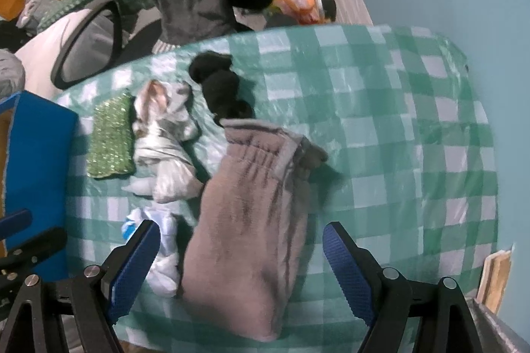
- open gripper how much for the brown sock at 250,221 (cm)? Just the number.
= 9.1
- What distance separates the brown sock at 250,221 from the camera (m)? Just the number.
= 0.181
